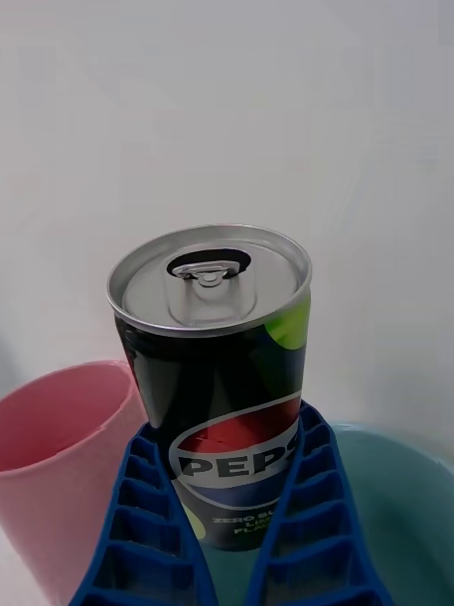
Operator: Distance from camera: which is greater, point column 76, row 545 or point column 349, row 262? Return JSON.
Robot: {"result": "point column 76, row 545"}
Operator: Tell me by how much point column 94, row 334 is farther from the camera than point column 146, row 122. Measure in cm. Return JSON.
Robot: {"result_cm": 19.9}
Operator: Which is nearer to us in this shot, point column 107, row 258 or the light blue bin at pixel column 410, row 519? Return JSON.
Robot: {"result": "light blue bin at pixel column 410, row 519"}
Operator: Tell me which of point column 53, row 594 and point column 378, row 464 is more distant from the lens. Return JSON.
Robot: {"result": "point column 53, row 594"}
